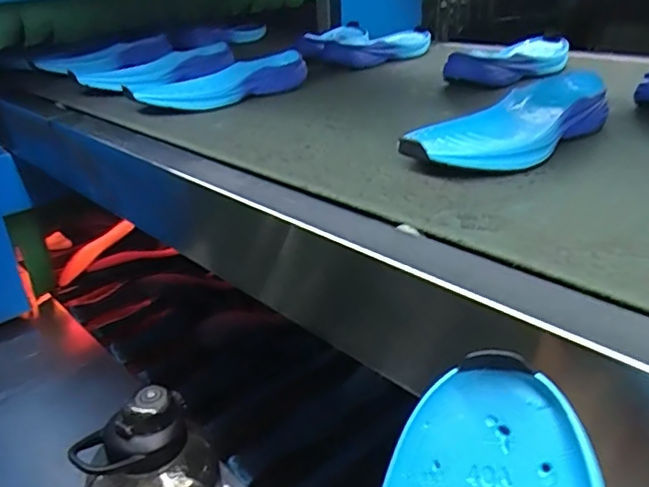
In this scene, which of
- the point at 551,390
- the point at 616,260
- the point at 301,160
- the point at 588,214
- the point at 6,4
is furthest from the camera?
the point at 6,4

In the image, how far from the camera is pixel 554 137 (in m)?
0.541

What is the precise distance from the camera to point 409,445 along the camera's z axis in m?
0.273

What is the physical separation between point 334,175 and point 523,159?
0.174m

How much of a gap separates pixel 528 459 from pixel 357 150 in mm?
375

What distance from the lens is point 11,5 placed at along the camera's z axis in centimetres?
89.8

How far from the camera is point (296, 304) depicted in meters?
0.718

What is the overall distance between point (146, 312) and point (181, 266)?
0.119 m

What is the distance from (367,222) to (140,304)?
0.888m

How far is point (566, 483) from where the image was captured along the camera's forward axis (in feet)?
0.811

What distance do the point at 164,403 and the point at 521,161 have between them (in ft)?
1.320

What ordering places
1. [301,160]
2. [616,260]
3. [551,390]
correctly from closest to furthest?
[551,390] → [616,260] → [301,160]

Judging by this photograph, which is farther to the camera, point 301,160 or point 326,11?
point 326,11

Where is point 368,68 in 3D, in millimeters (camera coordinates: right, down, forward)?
(79, -312, 1018)

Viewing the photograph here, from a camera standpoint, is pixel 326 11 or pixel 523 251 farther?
pixel 326 11

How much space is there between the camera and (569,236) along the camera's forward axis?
15.47 inches

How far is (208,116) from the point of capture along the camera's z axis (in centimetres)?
77.4

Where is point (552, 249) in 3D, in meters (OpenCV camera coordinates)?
(0.150, 0.004, 0.379)

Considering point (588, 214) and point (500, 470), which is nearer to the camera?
point (500, 470)

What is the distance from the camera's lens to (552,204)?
445 millimetres

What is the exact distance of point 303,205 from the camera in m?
0.450

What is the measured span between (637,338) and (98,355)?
3.144 feet

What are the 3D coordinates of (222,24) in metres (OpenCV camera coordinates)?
(-0.243, -0.521, 1.354)
